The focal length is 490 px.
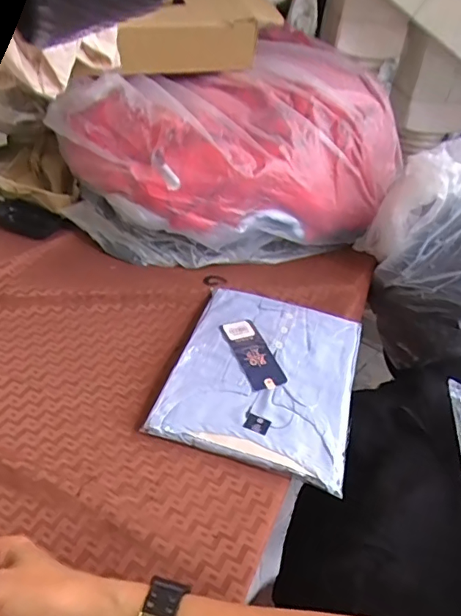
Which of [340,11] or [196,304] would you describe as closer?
[196,304]

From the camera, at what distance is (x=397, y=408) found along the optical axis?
24.84 inches

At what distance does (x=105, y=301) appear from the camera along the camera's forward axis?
702mm

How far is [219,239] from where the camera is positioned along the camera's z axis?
72.1 cm

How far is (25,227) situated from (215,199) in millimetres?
320

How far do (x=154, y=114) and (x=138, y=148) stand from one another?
0.166 feet

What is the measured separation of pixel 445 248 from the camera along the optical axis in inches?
28.03

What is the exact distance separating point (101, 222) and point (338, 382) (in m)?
0.42

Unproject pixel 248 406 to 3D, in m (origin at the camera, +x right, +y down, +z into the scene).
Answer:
(0.021, 0.111, 0.553)

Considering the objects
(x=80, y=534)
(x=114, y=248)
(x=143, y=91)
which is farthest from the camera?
(x=114, y=248)

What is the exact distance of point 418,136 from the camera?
3.421 ft

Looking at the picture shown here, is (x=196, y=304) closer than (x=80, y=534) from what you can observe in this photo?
No

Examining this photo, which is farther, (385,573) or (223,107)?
(223,107)

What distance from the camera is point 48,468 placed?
49.6 centimetres

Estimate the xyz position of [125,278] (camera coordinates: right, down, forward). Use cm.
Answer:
(-15.9, -4.5, 74.6)

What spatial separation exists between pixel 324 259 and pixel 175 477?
44.5 centimetres

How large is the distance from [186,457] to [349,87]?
61.9 cm

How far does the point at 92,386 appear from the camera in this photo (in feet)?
1.94

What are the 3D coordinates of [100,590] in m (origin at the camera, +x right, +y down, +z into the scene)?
(-0.089, 0.193, 0.334)

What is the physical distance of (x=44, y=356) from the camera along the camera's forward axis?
0.62m

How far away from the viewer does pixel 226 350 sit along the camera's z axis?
613mm

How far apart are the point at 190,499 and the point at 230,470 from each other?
0.05 meters

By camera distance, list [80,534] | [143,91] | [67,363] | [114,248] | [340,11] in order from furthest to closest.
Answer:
[340,11] → [114,248] → [143,91] → [67,363] → [80,534]
